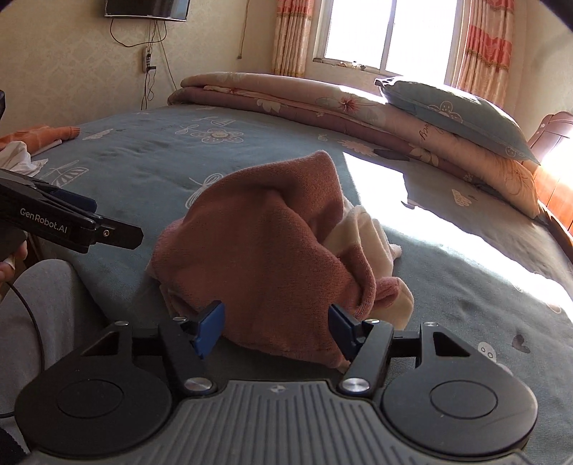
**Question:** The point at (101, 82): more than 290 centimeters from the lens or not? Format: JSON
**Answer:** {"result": false}

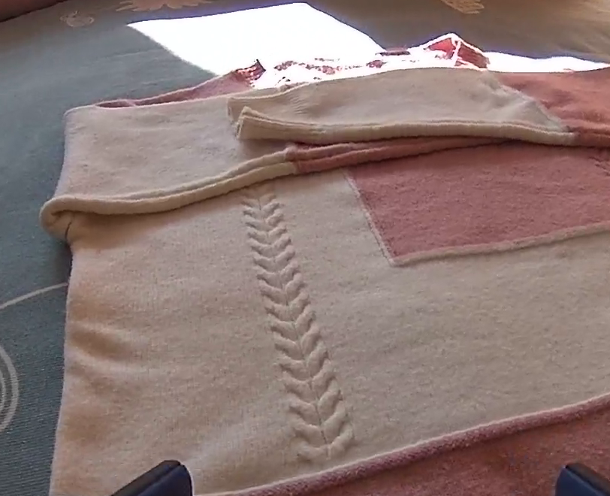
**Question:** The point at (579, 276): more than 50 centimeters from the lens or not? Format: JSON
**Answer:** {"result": false}

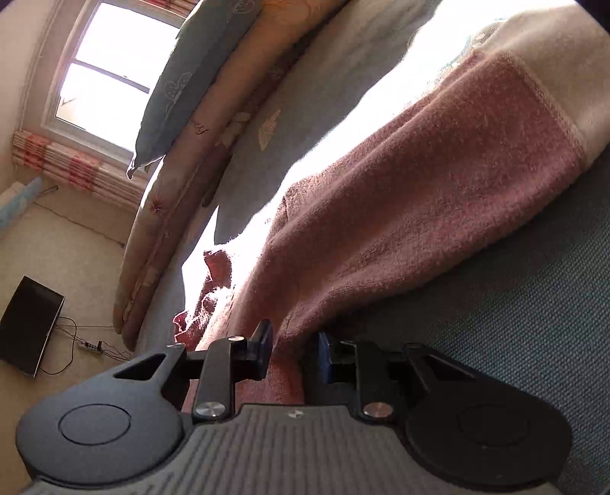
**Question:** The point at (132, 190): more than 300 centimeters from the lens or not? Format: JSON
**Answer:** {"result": false}

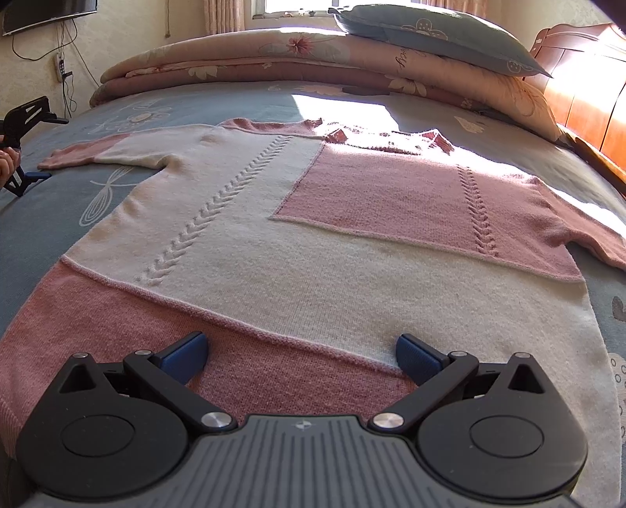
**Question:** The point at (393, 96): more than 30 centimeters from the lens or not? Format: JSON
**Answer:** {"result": true}

